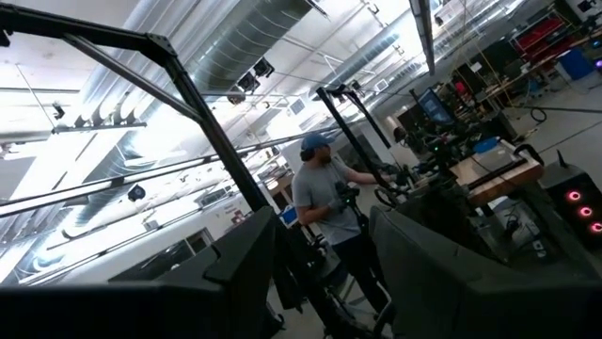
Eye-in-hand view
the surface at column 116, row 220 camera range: 4.9 m
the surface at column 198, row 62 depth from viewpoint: 2.6 m
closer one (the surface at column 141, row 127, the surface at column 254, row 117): The surface at column 141, row 127
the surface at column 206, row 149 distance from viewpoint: 4.0 m
